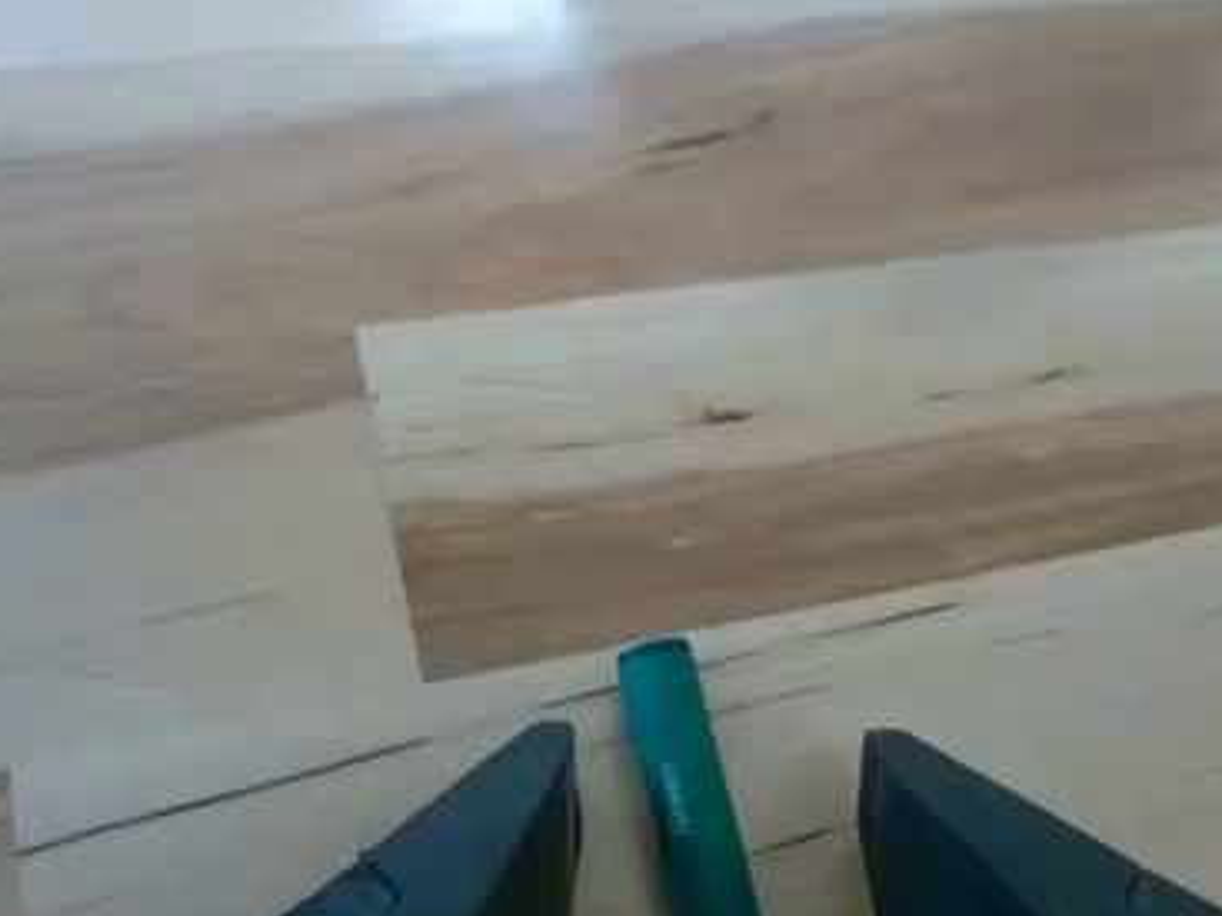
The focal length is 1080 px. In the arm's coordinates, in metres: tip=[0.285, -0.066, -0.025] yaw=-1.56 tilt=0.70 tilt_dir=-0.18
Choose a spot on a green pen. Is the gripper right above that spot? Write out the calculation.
Green pen: pixel (704, 891)
Going straight down, the gripper lands at: (726, 786)
Gap right in the image ≈ -0.008 m
Gap up in the image ≈ -0.012 m
Image right, in the arm's axes = (cos(yaw), sin(yaw)) = (cos(-1.56), sin(-1.56)) = (0.011, -1.000)
Image up, in the arm's axes = (-sin(yaw), cos(yaw)) = (1.000, 0.011)
Move = gap right × image right + gap up × image up = -0.008 × (0.011, -1.000) + (-0.012) × (1.000, 0.011) = (-0.012, 0.008) m
Target = tip + move = (0.285, -0.066) + (-0.012, 0.008) = (0.273, -0.058) m
Distance to move = √((-0.012)² + 0.008²) = 0.014 m
Lined up (within 0.02 m)? 0.014 < 0.02, so yes
